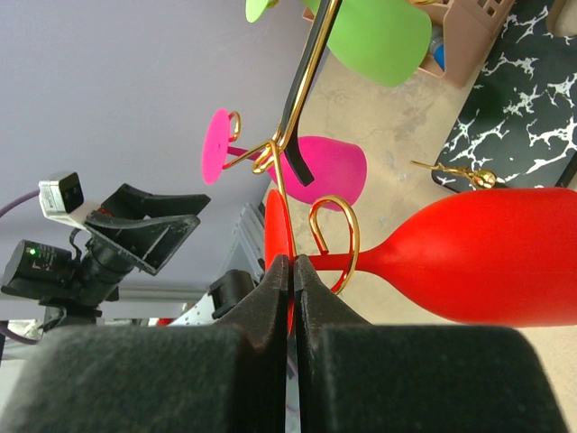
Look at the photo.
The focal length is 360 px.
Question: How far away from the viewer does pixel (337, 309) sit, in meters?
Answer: It's 0.086 meters away.

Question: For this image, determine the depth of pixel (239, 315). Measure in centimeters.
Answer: The camera is 8.3 centimeters from pixel (239, 315).

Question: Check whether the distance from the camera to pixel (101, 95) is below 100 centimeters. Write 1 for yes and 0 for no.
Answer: 1

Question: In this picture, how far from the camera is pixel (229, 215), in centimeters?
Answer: Close to 89.4 centimeters.

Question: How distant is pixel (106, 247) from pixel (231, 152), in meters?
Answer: Around 0.209 meters, point to point.

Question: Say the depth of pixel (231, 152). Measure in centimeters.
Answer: It's about 33.0 centimeters away.

